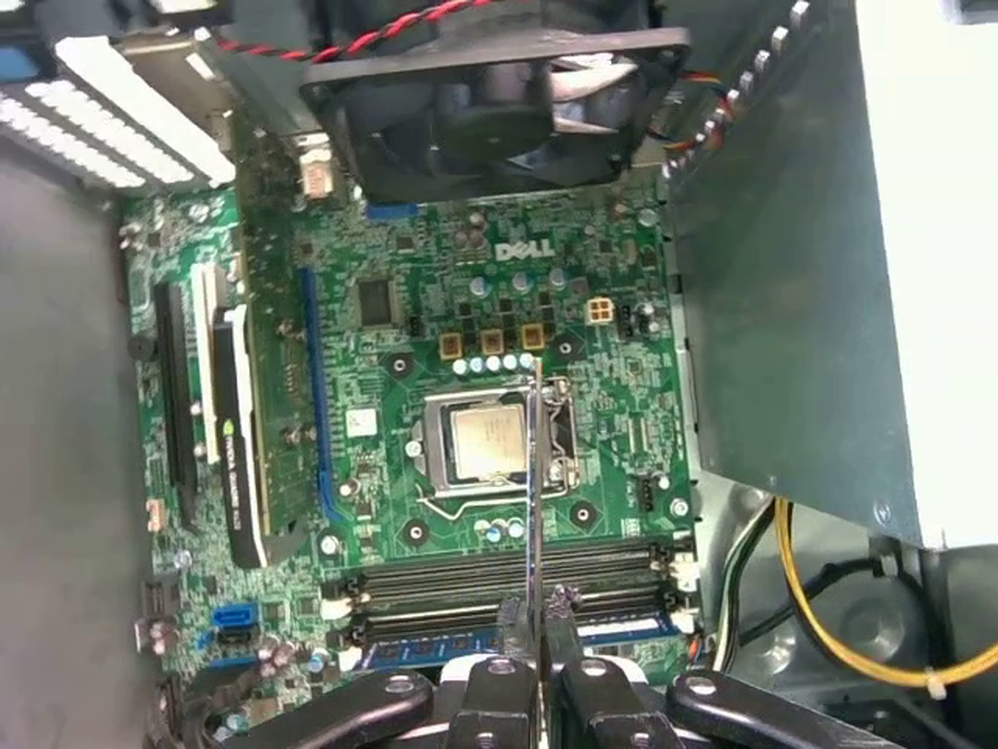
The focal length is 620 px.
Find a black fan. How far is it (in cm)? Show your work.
Location: (518, 94)
Edges: (318, 116), (674, 80)
Span in the image = sqrt((674 - 318)^2 + (116 - 80)^2) = 358 px
Real span ≈ 9.1 cm
Depth = focal length * real span / span in the image = 620 * 9.1 / 358 = 15.8 cm
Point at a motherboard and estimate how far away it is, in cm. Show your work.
Location: (337, 350)
Edges: (141, 432), (678, 407)
Span in the image = sqrt((678 - 141)^2 + (432 - 407)^2) = 538 px
Real span ≈ 24.4 cm
Depth = focal length * real span / span in the image = 620 * 24.4 / 538 = 28.1 cm
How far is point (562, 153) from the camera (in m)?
0.219
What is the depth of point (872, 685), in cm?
28.2
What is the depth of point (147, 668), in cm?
26.5
